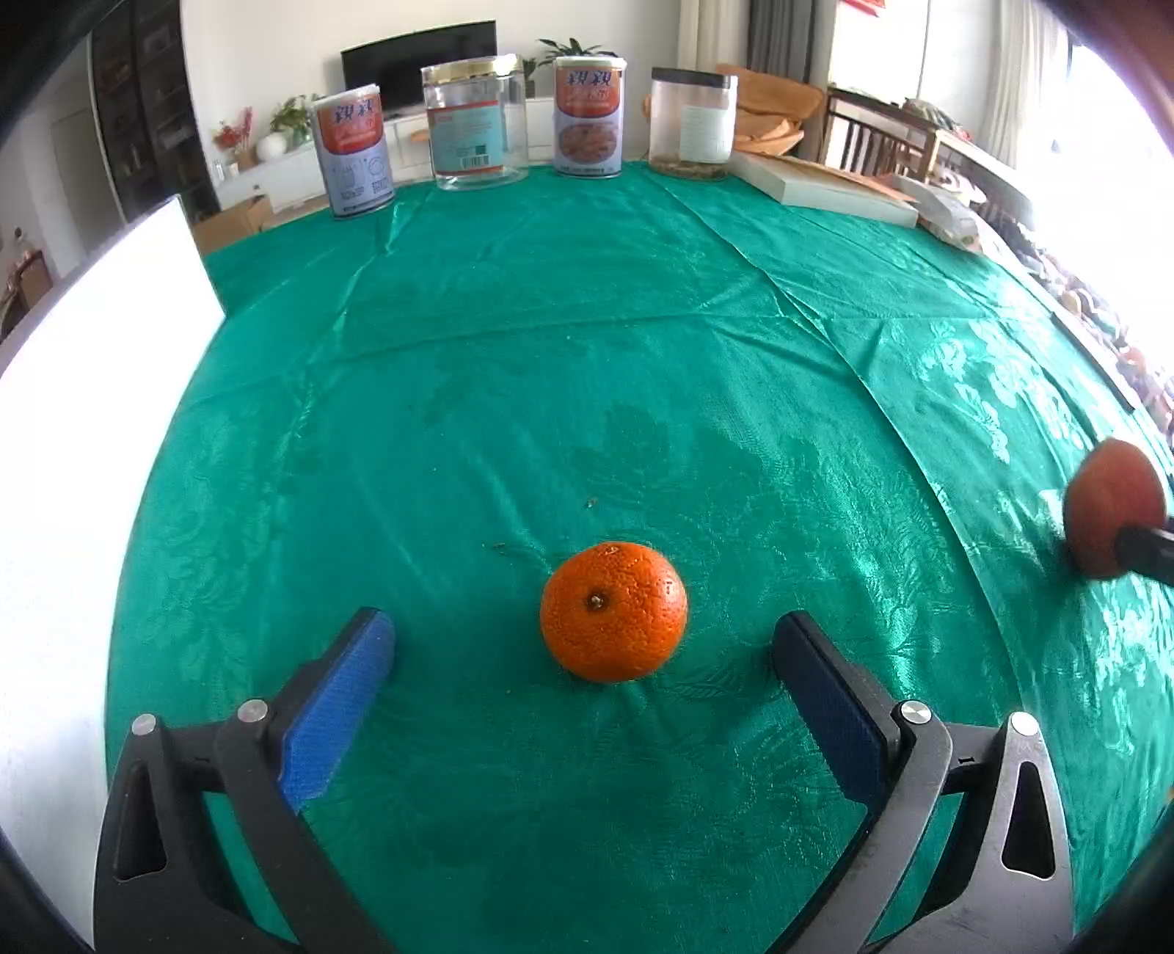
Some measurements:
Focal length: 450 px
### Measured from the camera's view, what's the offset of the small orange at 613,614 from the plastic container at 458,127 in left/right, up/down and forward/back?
right 111mm, then down 329mm, then back 191mm

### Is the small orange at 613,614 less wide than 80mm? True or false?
true

